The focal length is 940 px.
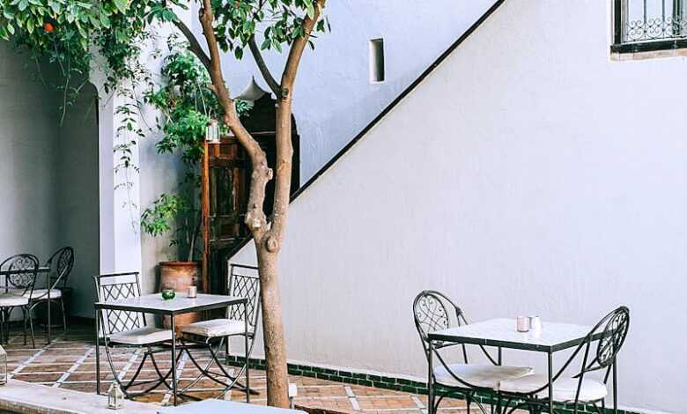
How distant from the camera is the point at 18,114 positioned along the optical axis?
416 inches

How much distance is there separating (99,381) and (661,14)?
15.4ft

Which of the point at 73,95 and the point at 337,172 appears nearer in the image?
the point at 337,172

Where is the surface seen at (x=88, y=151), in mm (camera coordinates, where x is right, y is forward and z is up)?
(-2908, 10773, 628)

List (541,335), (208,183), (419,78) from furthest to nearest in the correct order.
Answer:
(208,183) → (419,78) → (541,335)

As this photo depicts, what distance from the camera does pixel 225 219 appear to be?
942 cm

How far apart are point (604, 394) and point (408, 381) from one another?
2.17 m

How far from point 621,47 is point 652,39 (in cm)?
19

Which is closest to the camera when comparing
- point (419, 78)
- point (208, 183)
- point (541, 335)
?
point (541, 335)

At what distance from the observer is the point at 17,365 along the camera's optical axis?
27.3 ft

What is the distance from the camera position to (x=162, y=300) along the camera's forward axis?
6.92 meters

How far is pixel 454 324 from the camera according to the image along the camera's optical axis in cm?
677

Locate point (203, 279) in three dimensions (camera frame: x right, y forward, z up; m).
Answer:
(-1.38, 9.29, -0.71)

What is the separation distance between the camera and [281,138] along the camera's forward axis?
18.5 ft

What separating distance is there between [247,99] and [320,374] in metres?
3.34

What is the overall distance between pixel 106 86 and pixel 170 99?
0.67m

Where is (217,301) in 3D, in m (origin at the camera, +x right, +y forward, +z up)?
(-0.91, 6.81, -0.68)

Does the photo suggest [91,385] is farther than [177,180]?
No

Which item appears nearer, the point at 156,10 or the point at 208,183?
the point at 156,10

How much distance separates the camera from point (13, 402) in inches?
194

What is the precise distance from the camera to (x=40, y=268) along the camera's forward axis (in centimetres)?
1012

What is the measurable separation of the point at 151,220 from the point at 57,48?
6.59 feet

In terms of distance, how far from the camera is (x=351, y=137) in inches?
356
